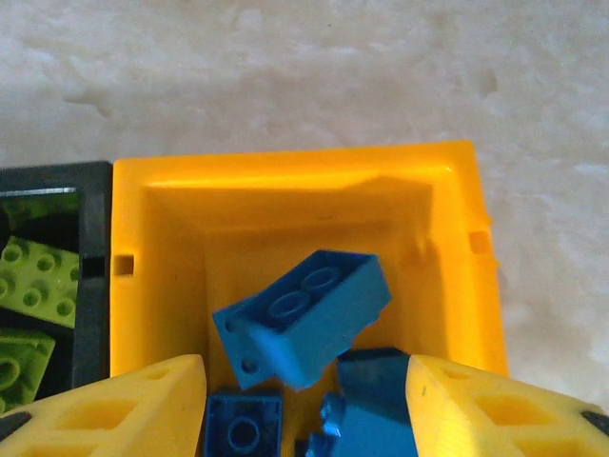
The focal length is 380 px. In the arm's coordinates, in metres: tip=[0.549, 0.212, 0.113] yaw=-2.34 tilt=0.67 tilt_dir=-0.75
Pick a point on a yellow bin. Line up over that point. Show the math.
Yellow bin: at (285, 205)
Spot straight below the gripper: (307, 362)
Gap right in the image ~ -0.010 m
Gap up in the image ~ 0.057 m
Image right, in the arm's axes = (cos(yaw), sin(yaw)) = (cos(-2.34), sin(-2.34)) = (-0.696, -0.718)
Image up, in the arm's axes = (-sin(yaw), cos(yaw)) = (0.718, -0.696)
Move = gap right * image right + gap up * image up = -0.010 * (-0.696, -0.718) + 0.057 * (0.718, -0.696) = (0.048, -0.032) m
New position = tip + move = (0.549, 0.212) + (0.048, -0.032) = (0.597, 0.180) m
Length of the move = sqrt(0.048**2 + (-0.032)**2) = 0.058 m
Lined up before moving (within 0.02 m)? 0.058 >= 0.02, so no
